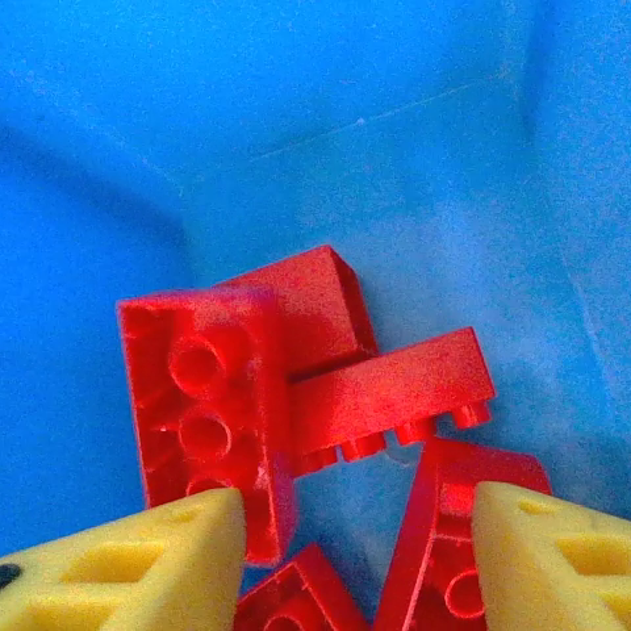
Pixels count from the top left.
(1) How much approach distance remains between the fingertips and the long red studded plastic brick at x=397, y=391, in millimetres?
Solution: Estimated 40 mm.
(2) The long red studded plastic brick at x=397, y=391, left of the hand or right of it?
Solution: Right, I think.
